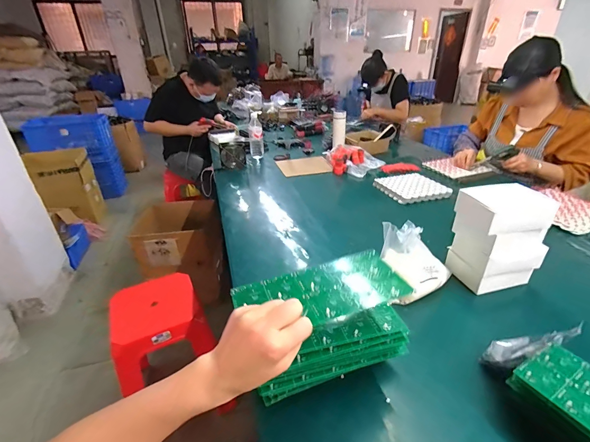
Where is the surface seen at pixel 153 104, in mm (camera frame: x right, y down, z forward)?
(-963, -791, 2040)

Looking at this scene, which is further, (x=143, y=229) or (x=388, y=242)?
(x=143, y=229)

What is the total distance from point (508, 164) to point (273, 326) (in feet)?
4.943

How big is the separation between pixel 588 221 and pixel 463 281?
646 millimetres

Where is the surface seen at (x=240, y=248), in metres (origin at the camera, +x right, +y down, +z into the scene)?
(-0.162, 0.082, 0.890)

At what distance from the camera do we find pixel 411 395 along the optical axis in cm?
48.9

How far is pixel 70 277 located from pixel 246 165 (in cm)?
151.8

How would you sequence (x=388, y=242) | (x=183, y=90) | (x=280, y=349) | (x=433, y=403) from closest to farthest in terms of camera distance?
1. (x=280, y=349)
2. (x=433, y=403)
3. (x=388, y=242)
4. (x=183, y=90)

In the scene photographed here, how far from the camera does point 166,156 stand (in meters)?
2.205

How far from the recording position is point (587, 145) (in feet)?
4.400

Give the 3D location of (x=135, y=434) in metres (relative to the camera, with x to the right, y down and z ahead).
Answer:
(-0.159, 0.213, 0.298)

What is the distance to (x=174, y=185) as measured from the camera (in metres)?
2.283

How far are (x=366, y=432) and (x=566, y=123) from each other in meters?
1.610

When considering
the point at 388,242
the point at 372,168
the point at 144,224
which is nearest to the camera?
the point at 388,242

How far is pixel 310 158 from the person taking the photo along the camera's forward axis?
1.631 metres

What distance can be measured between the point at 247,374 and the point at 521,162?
154.5 cm

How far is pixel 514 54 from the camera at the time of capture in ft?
4.288

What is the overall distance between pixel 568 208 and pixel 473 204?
2.394 ft

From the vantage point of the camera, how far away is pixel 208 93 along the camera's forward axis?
2.042 m

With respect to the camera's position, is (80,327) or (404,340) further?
(80,327)

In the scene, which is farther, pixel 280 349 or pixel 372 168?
pixel 372 168

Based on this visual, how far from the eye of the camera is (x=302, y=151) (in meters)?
1.747

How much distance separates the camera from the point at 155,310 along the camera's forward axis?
1.030m
